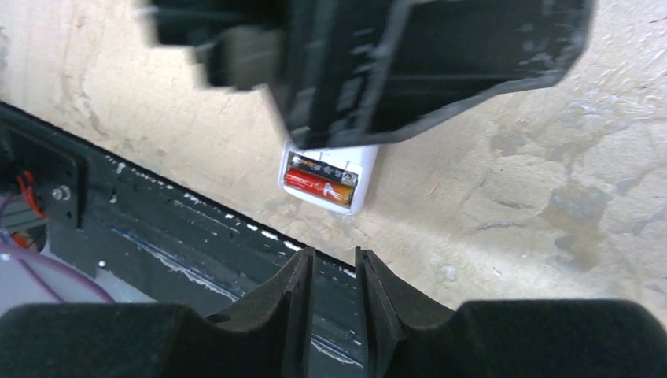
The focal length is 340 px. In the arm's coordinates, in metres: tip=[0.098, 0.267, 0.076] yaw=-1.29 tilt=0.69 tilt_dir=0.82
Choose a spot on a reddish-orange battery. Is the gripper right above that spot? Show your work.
Reddish-orange battery: at (329, 190)
Going straight down, the gripper lands at: (379, 213)
Gap right in the picture ≈ -0.026 m
Gap up in the picture ≈ 0.015 m
Picture right, in the arm's axes = (cos(yaw), sin(yaw)) = (cos(-1.29), sin(-1.29)) = (0.277, -0.961)
Picture up, in the arm's axes = (-sin(yaw), cos(yaw)) = (0.961, 0.277)
Move = gap right × picture right + gap up × picture up = -0.026 × (0.277, -0.961) + 0.015 × (0.961, 0.277) = (0.007, 0.029) m
Goal = tip + move = (0.098, 0.267) + (0.007, 0.029) = (0.105, 0.296) m
Length of the move = √(0.007² + 0.029²) = 0.030 m
Lined up (within 0.02 m)? 0.030 ≥ 0.02, so no
